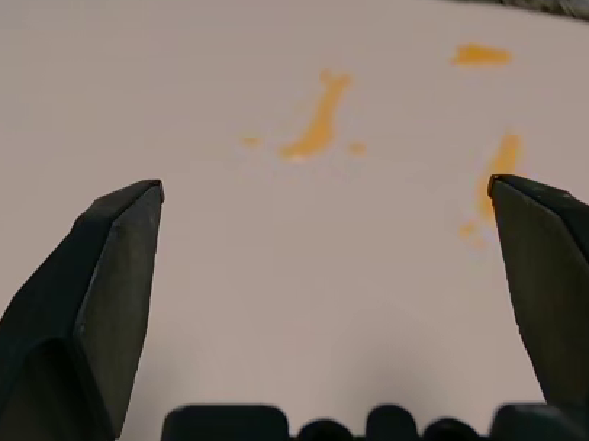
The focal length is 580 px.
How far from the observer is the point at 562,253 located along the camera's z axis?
9.6cm

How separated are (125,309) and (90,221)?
0.016 metres

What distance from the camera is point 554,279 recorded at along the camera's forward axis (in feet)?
0.323

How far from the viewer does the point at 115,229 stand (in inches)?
3.76

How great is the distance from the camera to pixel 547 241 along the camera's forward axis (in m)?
0.101

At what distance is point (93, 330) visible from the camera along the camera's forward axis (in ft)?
0.274

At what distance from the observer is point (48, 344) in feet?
0.249

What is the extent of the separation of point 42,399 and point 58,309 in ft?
0.038

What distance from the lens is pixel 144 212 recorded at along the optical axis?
11.0 centimetres

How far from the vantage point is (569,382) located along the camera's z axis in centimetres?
9.3

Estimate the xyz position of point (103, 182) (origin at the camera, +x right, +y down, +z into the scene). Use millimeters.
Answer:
(-81, -16, 241)

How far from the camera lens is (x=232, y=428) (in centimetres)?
6.4

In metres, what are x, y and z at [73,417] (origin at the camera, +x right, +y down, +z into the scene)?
(-0.032, 0.028, 0.085)

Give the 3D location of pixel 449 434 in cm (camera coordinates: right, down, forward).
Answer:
(1.7, 2.3, 6.4)

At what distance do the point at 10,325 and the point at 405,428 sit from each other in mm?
53
